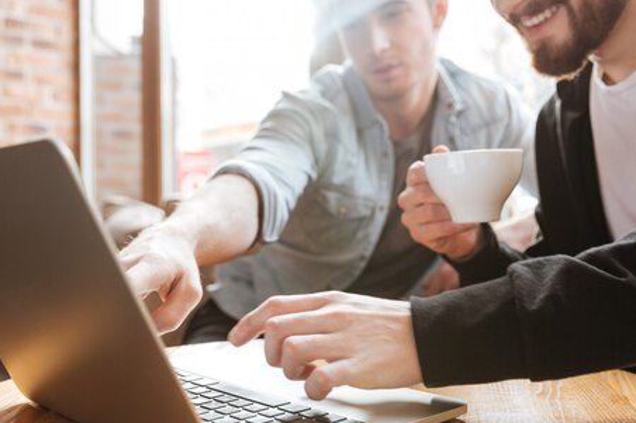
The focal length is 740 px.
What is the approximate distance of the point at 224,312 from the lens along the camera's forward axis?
2019 mm

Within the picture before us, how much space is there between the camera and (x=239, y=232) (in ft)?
4.55

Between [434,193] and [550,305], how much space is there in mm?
472

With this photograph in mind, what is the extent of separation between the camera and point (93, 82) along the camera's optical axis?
3802 mm

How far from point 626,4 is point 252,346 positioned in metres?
0.85

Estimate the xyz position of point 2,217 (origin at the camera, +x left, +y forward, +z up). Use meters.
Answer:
(0.23, 0.54, 0.00)

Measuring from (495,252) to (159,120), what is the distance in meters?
2.48

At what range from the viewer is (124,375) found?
0.52m

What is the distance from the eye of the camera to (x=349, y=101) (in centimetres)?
196

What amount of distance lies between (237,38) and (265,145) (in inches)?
68.3

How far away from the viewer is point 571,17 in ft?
4.24

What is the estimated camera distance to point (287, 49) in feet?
9.90

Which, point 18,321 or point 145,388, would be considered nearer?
point 145,388

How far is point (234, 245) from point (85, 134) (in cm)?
255

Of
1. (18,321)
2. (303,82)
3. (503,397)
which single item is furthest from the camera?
(303,82)

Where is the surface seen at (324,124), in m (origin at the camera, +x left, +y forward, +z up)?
(-0.02, 1.89, 0.22)

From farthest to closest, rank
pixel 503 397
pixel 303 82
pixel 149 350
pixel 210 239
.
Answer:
1. pixel 303 82
2. pixel 210 239
3. pixel 503 397
4. pixel 149 350

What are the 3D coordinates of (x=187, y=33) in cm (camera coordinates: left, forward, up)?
(61, 350, 84)

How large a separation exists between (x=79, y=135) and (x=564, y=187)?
2.81 metres

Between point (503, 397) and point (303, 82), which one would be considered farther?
point (303, 82)

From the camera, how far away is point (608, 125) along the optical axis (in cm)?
132

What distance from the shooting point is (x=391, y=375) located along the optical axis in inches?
25.6

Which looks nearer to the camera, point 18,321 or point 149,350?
point 149,350
